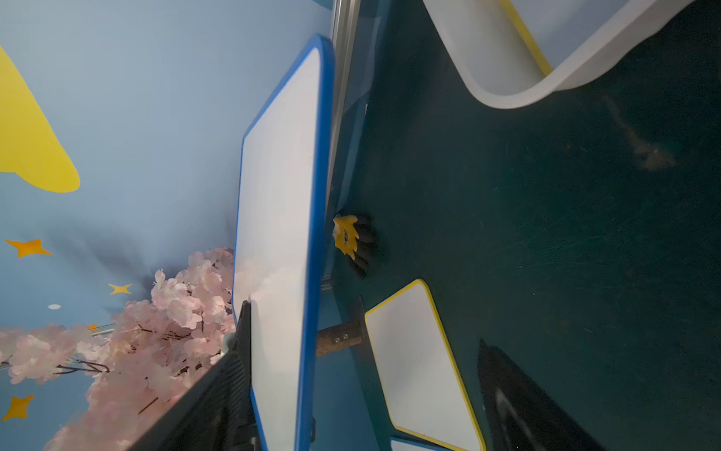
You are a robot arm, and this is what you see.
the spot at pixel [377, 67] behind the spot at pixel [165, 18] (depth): 11.6 cm
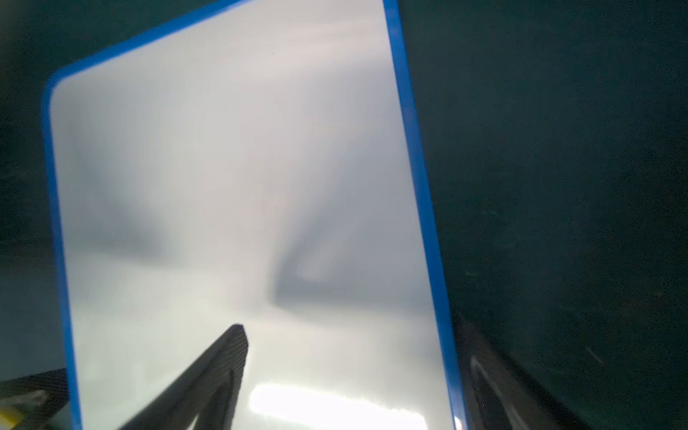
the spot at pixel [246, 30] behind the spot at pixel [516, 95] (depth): 2.1 cm
